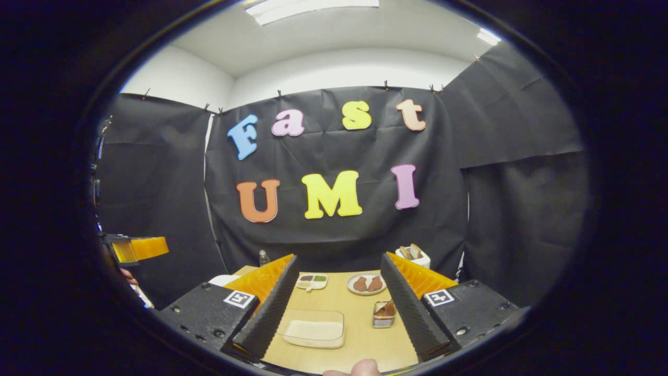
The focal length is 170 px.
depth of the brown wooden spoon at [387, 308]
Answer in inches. 16.1
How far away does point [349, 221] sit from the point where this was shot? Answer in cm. 100.8
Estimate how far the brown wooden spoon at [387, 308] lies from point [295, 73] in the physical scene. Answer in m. 2.217
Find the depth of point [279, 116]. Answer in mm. 1063
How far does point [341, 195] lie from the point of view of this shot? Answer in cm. 103.2
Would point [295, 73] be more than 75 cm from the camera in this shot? Yes.
